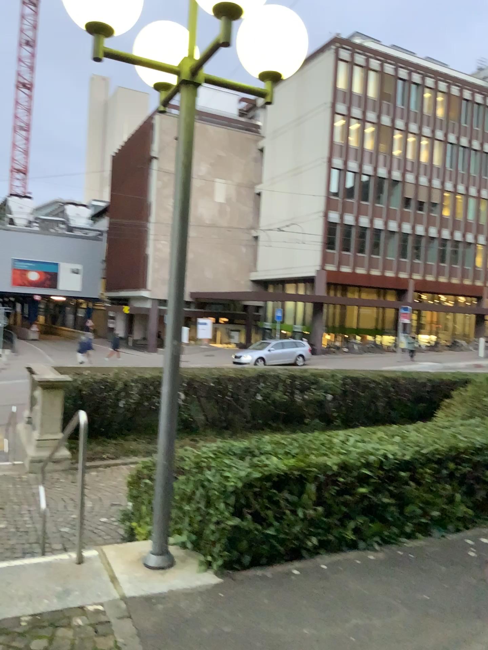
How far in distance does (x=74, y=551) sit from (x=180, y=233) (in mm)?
2252

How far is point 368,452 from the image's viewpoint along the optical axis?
4.34 m

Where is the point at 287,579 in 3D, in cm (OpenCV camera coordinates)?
(29, 169, 349)

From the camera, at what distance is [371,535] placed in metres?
4.08

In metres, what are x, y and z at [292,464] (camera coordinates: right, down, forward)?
(0.36, 1.07, 3.96)

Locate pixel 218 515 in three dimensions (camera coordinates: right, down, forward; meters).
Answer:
(-0.17, 1.36, 3.71)

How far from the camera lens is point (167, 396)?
3.46 meters

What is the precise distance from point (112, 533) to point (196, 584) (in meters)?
0.93

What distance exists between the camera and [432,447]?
14.9 feet

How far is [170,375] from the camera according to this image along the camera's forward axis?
350 cm

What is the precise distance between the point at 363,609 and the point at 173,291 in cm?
223

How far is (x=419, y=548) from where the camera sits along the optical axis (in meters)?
4.12

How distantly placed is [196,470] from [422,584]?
5.82ft

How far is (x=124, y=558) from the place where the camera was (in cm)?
358

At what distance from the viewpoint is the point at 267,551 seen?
11.9 feet

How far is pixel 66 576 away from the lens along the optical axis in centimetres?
330
